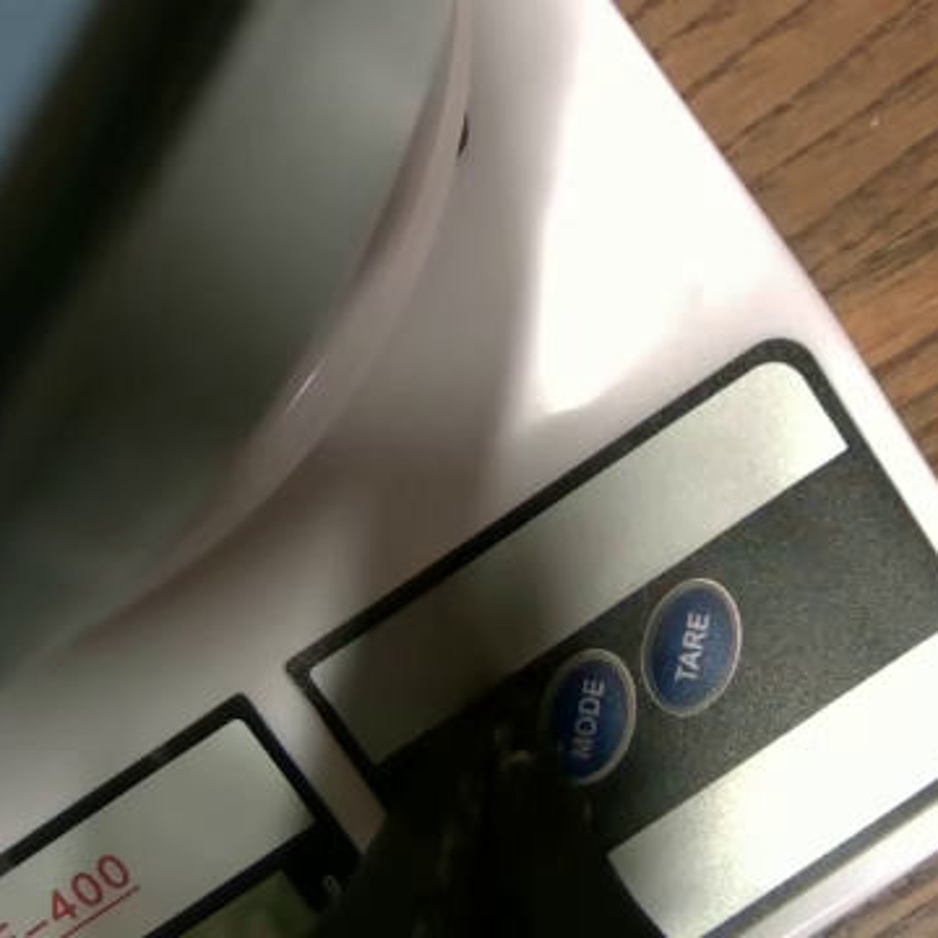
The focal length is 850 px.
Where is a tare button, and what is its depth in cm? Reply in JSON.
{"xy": [691, 642], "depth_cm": 9.6}
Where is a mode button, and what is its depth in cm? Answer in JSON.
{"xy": [579, 717], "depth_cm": 9.7}
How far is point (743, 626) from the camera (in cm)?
9.6
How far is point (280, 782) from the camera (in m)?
0.10
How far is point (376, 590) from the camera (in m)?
0.10
